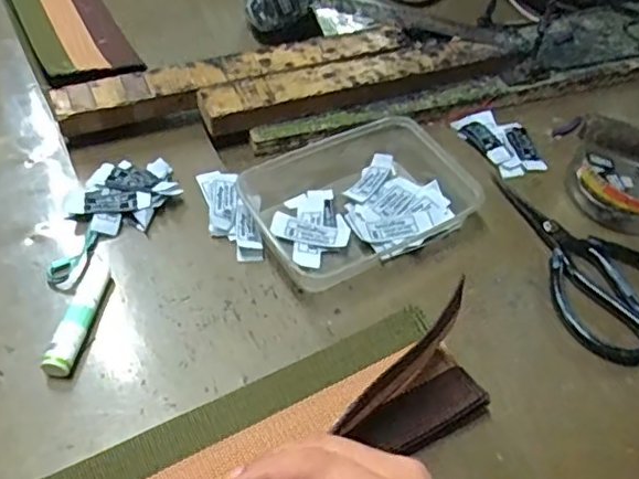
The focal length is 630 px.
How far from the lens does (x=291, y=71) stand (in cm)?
56.1

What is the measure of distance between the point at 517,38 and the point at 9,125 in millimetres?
478

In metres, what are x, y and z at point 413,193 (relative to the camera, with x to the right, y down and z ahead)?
(0.077, -0.037, 0.516)

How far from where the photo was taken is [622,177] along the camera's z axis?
569 mm

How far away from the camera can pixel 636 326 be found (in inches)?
18.12

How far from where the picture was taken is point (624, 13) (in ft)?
2.365

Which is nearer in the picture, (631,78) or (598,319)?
(598,319)

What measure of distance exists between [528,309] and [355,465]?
0.252 m

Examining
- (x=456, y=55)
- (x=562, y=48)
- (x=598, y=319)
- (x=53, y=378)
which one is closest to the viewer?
(x=53, y=378)

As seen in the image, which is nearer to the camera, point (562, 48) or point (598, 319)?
point (598, 319)

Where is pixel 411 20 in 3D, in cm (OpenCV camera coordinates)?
(9.0, -21.6, 62.1)

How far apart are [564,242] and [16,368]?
1.351 feet

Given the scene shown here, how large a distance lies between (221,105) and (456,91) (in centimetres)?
22.7

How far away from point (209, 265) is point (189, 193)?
0.238ft

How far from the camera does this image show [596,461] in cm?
39.9

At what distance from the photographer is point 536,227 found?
51.6 cm

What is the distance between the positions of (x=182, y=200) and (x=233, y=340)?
135 mm

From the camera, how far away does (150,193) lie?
0.494m

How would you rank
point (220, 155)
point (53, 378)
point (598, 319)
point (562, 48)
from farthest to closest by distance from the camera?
point (562, 48), point (220, 155), point (598, 319), point (53, 378)

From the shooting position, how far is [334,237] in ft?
1.596

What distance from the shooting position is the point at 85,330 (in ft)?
1.363

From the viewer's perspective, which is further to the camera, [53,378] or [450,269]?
[450,269]

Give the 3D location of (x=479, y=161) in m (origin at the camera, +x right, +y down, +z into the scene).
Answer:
(0.143, -0.069, 0.564)
